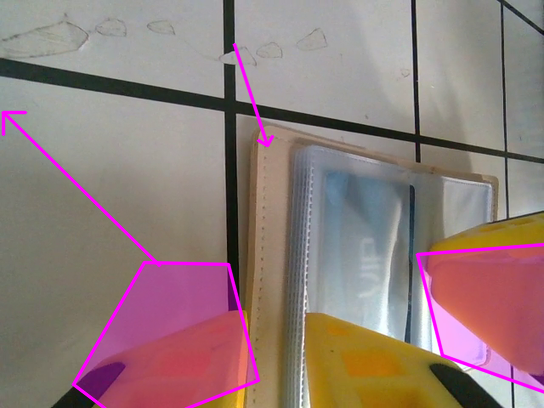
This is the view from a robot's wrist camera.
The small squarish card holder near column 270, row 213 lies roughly 0.035 metres from the fingertips.
